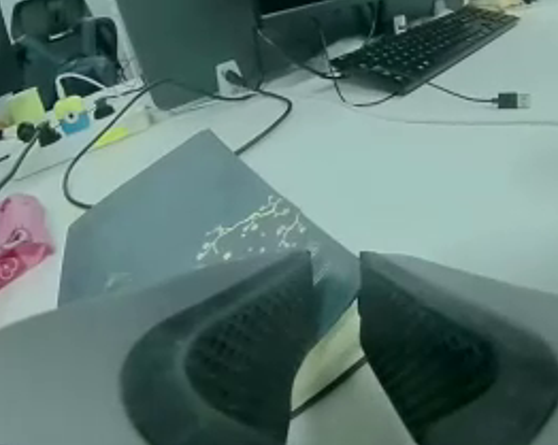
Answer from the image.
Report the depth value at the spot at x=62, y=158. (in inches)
17.5 inches
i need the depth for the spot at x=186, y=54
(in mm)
440 millimetres
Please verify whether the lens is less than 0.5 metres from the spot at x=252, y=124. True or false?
true
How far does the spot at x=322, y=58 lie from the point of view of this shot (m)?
0.508 metres
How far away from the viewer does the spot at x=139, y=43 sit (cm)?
40.7 centimetres
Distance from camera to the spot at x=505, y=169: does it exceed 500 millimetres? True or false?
false
